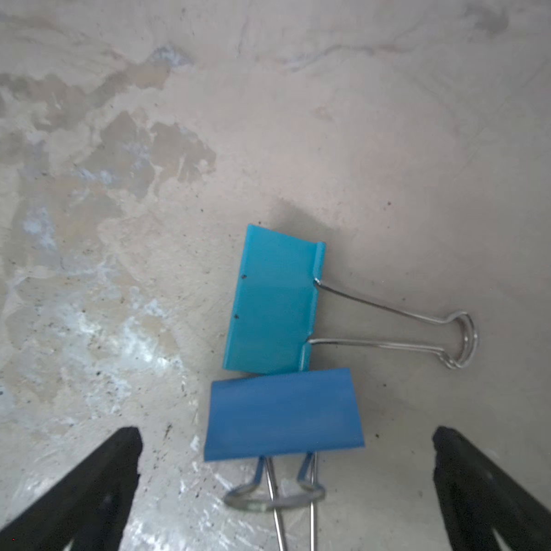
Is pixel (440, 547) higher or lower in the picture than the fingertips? Pixel (440, 547) is lower in the picture.
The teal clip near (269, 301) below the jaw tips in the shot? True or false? False.
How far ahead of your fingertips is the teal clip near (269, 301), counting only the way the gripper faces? Around 3.7 centimeters forward.
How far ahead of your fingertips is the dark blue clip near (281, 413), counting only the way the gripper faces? Around 1.2 centimeters forward.
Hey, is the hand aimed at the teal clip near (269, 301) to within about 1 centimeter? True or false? false
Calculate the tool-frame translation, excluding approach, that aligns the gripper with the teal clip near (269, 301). Go 0.7 centimeters left and 2.7 centimeters up.
